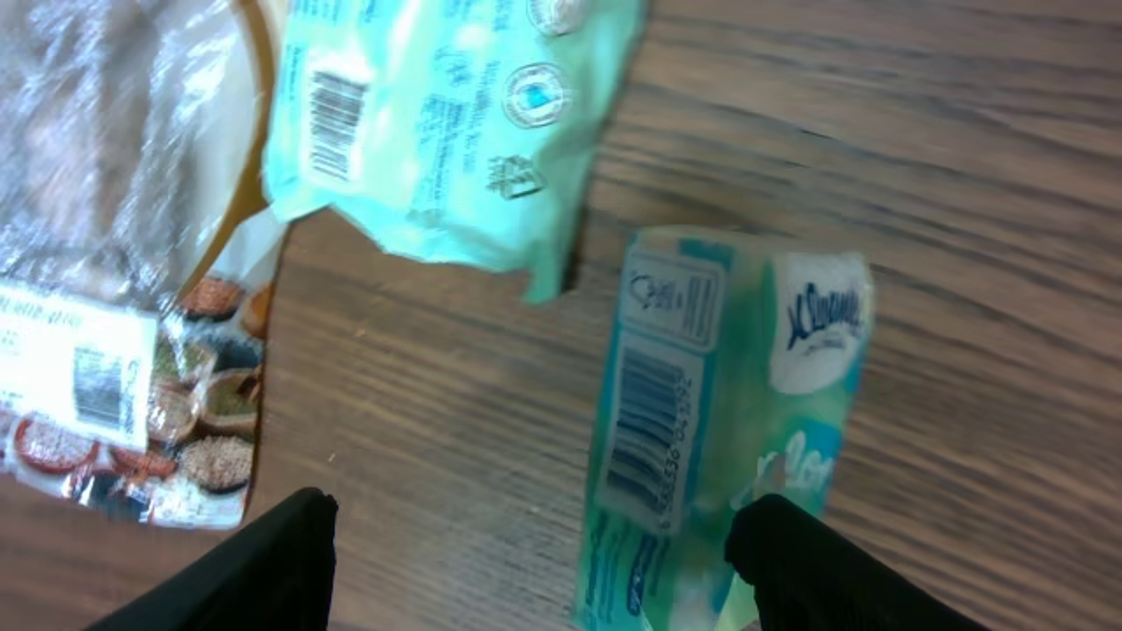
Query: Work out how long the barcode seen at <337, 93> is.
1) 4.4 centimeters
2) 9.4 centimeters
3) 2.1 centimeters
4) 1.0 centimeters
Result: 3
Query: Please determine how far apart the barcode seen at <337, 93> and the soft green plastic snack packet seen at <442, 104> are.
Result: 2.6 centimeters
